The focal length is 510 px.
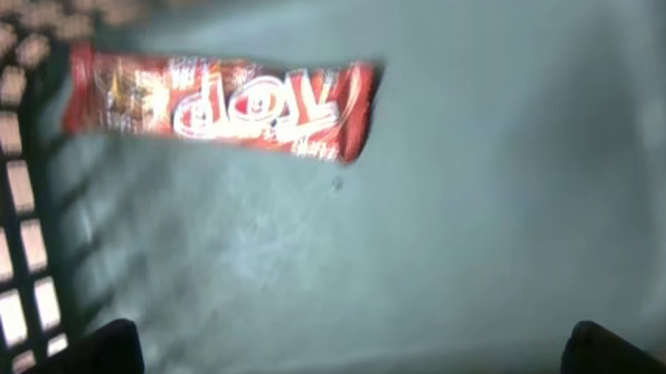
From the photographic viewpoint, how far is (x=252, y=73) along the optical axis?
0.902ft

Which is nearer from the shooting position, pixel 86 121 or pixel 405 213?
pixel 405 213

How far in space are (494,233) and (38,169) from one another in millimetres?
267

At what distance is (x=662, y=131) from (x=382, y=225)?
0.15 metres

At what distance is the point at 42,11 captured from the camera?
0.25 metres

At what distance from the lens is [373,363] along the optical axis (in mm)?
285

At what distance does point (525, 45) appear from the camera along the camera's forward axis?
251mm

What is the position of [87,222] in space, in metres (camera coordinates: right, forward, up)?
(-0.150, 0.314, -0.022)

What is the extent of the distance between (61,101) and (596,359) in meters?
0.31

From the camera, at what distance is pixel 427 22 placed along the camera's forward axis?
0.853 ft

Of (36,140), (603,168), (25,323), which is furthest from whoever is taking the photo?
(36,140)

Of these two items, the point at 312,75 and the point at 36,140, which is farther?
the point at 36,140

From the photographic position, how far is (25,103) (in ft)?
0.98

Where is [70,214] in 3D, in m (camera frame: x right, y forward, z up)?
(-0.160, 0.312, -0.017)

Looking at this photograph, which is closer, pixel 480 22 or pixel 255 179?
pixel 480 22

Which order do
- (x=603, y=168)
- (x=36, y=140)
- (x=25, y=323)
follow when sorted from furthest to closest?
(x=36, y=140)
(x=25, y=323)
(x=603, y=168)

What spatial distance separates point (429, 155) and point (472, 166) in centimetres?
2.3

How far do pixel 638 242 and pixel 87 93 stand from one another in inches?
12.22

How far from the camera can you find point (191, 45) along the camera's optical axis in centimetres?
28.8

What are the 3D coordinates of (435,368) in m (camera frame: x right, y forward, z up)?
(0.056, 0.278, -0.100)

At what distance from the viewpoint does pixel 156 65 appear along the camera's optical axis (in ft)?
0.93

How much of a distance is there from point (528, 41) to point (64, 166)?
0.28m

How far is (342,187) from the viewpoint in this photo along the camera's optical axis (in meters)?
0.28
